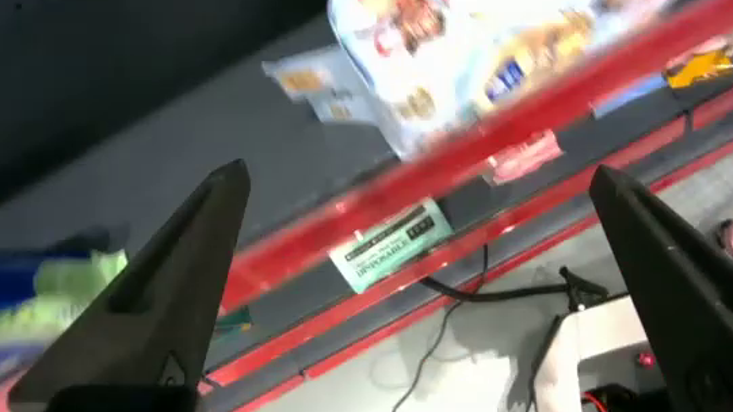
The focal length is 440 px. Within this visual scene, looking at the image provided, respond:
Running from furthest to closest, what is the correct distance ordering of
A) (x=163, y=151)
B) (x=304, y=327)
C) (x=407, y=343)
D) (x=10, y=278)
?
(x=407, y=343) → (x=304, y=327) → (x=163, y=151) → (x=10, y=278)

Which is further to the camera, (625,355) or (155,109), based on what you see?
(625,355)

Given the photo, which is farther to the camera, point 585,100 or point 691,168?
point 691,168

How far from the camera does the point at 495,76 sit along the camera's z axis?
0.787ft

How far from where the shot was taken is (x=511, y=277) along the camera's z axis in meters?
1.099

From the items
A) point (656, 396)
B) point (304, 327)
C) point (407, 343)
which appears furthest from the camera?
point (407, 343)

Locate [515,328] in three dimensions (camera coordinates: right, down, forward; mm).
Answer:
(369, 302, 1086)

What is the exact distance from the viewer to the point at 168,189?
0.339m

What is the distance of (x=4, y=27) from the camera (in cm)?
41.4

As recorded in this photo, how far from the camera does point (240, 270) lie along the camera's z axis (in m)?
0.320

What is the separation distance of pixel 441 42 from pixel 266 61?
18.3cm

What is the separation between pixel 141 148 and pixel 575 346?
0.868 metres

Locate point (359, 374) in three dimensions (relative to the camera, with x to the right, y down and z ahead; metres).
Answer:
(-0.014, 0.436, 1.166)

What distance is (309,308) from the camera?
68.0 centimetres

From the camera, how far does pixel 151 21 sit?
0.385 m

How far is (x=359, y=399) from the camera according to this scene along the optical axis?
1163mm

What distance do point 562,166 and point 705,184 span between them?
0.647 m

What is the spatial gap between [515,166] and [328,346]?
0.604 m

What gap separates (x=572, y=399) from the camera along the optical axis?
86.1 centimetres

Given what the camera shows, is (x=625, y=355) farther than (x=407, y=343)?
No

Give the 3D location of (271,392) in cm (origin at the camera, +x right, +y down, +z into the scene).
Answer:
(-21.1, 42.0, 102.8)

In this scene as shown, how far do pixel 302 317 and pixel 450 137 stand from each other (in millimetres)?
464

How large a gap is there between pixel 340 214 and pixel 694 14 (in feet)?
0.890
